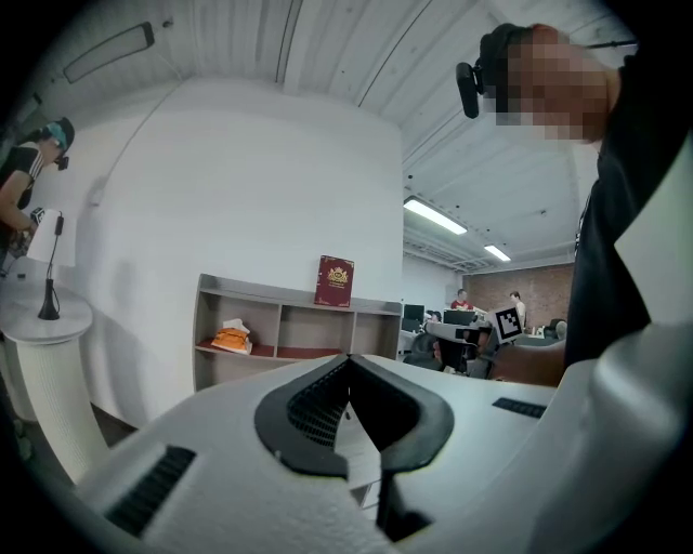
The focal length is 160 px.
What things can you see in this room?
There is a shelf unit with a dark red book-like item on top and an orange pack inside, a lamp on a white pedestal, ceiling lights, monitors, and several people.

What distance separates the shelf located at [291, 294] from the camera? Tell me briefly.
About 71.3 cm.

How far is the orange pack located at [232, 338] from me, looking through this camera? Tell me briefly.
Its depth is about 50.7 cm.

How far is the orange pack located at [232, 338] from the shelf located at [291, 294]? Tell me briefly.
About 30.3 cm apart.

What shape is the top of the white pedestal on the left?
Round

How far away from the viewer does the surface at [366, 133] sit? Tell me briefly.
102.5 cm, roughly.

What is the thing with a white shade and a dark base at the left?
It is a small table lamp.

